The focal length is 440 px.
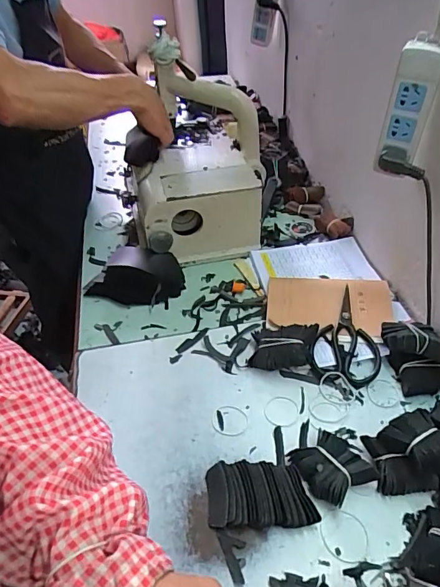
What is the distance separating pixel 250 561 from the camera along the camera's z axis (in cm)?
47.6

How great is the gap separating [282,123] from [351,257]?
0.468 metres

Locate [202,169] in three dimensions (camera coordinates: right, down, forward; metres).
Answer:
(-0.034, -0.237, 0.832)

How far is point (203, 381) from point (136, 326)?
163 millimetres

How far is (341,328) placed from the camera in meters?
0.689

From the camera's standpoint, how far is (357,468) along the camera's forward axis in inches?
20.29

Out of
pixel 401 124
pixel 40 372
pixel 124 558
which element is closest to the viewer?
pixel 124 558

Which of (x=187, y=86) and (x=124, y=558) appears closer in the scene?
(x=124, y=558)

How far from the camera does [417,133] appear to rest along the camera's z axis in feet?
1.891

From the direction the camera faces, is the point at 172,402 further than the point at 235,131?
No

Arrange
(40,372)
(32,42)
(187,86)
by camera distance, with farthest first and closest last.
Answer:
(187,86)
(32,42)
(40,372)

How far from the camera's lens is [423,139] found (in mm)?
582

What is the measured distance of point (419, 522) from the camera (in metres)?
0.494

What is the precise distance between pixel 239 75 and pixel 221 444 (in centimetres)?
119.8

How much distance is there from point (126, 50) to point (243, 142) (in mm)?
1929

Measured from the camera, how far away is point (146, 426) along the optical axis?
1.973 feet

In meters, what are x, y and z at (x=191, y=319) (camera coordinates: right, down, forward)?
(-0.048, 0.044, 0.743)

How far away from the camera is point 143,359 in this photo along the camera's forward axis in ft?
2.225

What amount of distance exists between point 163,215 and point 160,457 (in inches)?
16.02

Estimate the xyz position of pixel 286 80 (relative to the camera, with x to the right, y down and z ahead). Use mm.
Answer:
(164, -526, 1078)

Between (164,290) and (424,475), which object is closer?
(424,475)

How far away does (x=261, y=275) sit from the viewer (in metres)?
0.826

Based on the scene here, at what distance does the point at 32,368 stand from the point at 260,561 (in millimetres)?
321
